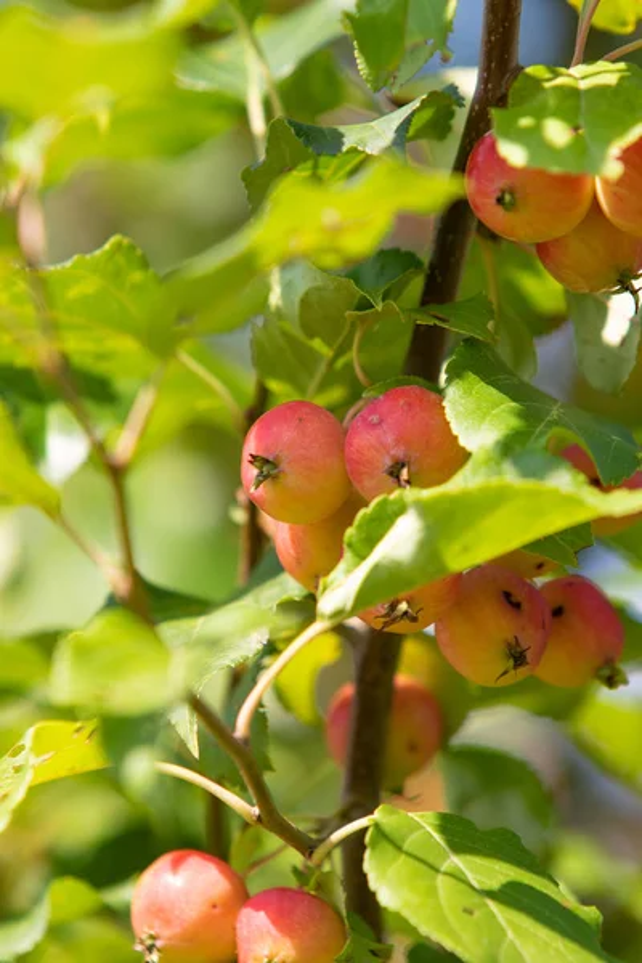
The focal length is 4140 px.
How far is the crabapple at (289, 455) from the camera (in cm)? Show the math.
Edge pixels: (295, 401), (295, 524)
True size: about 2.5 cm
Size in the image = 524 - 401 = 123 px
Distance = focal length * true size / size in the image = 4140 * 2.5 / 123 = 84.1 cm
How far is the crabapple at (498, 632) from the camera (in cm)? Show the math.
Edge pixels: (491, 563), (491, 687)
True size: about 2.5 cm
Size in the image = 687 - 563 = 124 px
Distance = focal length * true size / size in the image = 4140 * 2.5 / 124 = 83.5 cm
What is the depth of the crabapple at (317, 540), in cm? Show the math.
Edge pixels: (271, 535), (362, 504)
True size: about 2.0 cm
Size in the image = sqrt((362 - 271)^2 + (535 - 504)^2) = 96 px
Distance = focal length * true size / size in the image = 4140 * 2.0 / 96 = 86.2 cm
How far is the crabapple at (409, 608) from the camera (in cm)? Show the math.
Edge pixels: (359, 618), (460, 575)
True size: about 2.2 cm
Size in the image = sqrt((460 - 359)^2 + (618 - 575)^2) = 110 px
Distance = focal length * true size / size in the image = 4140 * 2.2 / 110 = 82.8 cm
